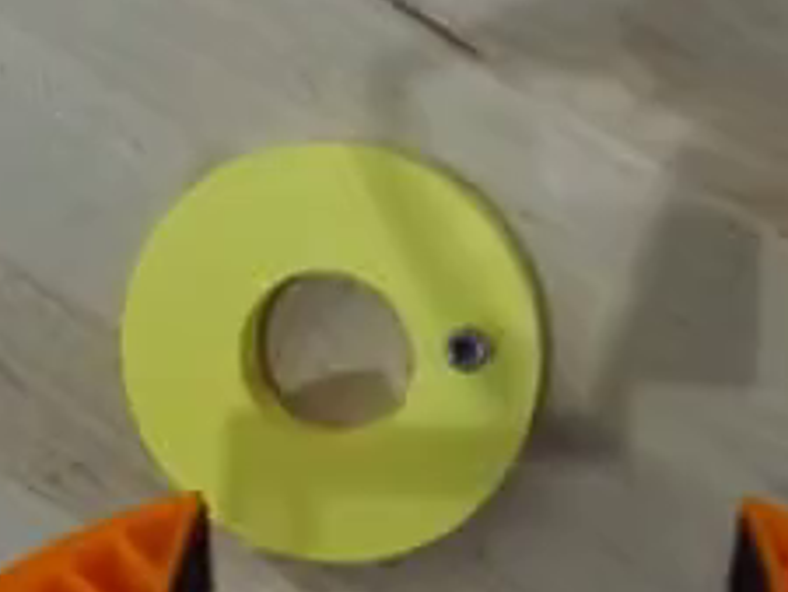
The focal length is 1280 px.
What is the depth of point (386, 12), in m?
0.26
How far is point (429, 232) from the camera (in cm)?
25.7
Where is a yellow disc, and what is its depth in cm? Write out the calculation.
Location: (344, 495)
Edges: (124, 352), (541, 352)
Apparent size = 541 − 124 = 417 px
Physical size ≈ 8.8 cm
Depth = focal length × physical size ÷ apparent size = 1280 × 8.8 ÷ 417 = 27.0 cm
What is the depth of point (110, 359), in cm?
28.9
